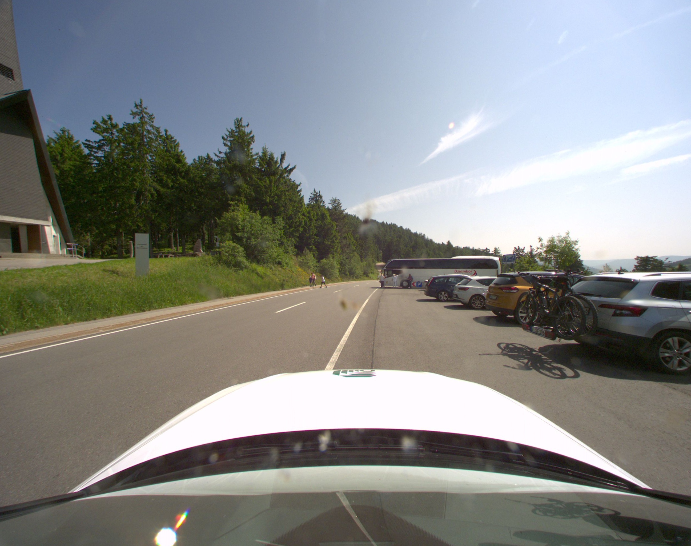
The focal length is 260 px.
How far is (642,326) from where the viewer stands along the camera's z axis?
13.4 ft

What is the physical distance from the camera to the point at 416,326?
7.35 metres

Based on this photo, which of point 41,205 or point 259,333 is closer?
point 259,333

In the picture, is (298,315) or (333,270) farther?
(333,270)

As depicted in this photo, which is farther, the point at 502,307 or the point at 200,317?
the point at 200,317

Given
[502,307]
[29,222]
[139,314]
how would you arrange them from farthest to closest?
[29,222] > [139,314] > [502,307]

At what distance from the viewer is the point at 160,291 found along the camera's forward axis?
504 inches

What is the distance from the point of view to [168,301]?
13248 mm

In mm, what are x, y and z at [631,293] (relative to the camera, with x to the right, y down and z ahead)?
(4635, 351, 4262)

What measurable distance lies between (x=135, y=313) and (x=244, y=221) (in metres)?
19.0

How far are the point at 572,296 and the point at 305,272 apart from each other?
36.6 meters

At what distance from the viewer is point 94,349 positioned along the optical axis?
5.56 meters

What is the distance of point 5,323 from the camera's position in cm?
731

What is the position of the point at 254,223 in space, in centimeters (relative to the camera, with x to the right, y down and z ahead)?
(-992, -493, 2678)

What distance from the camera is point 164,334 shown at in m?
6.84

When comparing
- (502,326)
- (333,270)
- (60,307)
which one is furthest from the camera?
(333,270)

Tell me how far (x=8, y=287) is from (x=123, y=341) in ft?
26.1

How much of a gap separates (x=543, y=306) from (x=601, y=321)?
82cm

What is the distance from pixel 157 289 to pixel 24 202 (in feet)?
65.6

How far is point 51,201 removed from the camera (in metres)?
26.5

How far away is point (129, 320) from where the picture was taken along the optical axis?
8571 mm

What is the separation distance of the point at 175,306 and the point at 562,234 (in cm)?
2438

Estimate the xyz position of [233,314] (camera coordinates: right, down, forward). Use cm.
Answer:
(-460, 168, 1015)
